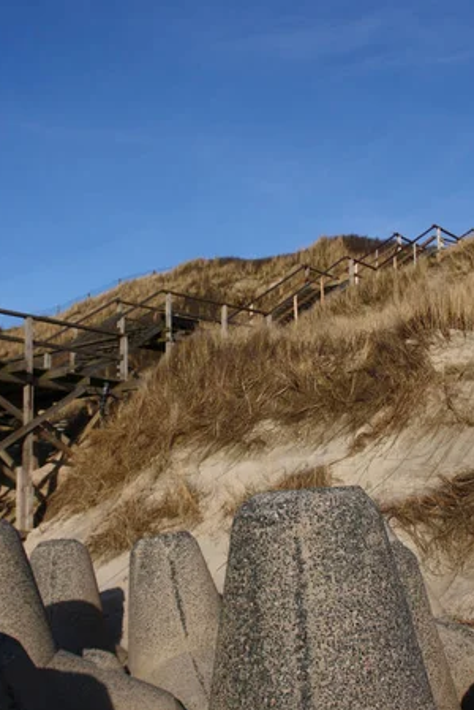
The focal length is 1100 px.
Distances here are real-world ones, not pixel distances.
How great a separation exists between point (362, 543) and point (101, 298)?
1519 inches

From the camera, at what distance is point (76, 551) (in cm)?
1051

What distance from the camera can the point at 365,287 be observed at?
856 inches

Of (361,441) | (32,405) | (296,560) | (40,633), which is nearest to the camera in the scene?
(296,560)

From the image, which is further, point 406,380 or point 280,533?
point 406,380

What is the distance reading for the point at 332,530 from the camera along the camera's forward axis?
4.57m

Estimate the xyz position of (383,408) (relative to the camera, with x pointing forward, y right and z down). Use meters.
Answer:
(14.98, 2.00, 0.73)

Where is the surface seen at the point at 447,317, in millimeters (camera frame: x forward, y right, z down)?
(15556, 2985, -536)

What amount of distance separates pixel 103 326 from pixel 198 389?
25.2 feet

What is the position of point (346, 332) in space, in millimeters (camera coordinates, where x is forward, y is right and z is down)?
(16567, 1657, -333)

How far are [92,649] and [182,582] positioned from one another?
1.28m

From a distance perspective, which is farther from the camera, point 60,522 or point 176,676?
point 60,522

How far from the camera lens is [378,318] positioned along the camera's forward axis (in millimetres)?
16746

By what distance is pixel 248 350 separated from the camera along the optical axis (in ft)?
57.2

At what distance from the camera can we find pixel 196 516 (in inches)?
588

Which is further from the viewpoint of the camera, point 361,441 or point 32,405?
point 32,405

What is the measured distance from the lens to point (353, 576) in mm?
4528

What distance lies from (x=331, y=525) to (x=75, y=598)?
6.24 m

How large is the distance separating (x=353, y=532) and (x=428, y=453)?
9586 millimetres

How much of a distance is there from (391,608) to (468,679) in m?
3.63

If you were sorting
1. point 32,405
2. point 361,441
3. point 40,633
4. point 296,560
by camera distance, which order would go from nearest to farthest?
point 296,560
point 40,633
point 361,441
point 32,405

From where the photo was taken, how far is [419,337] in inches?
602

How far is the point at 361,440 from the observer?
1460 cm
